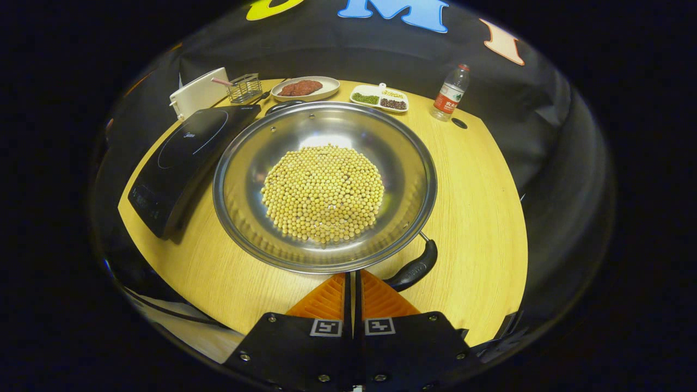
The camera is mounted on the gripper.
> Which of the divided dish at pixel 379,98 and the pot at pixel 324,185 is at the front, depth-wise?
The pot
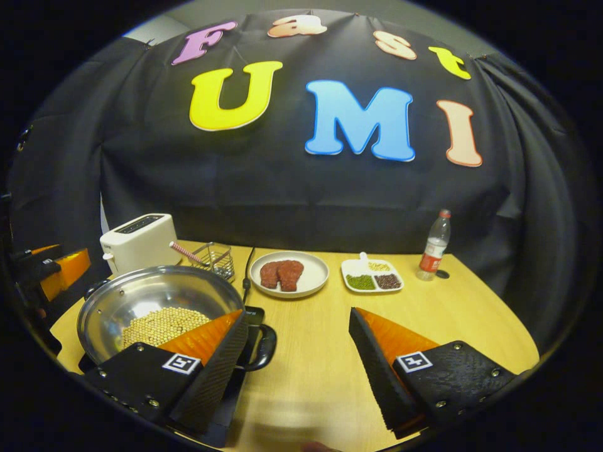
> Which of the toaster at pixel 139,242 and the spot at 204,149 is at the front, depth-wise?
The toaster at pixel 139,242
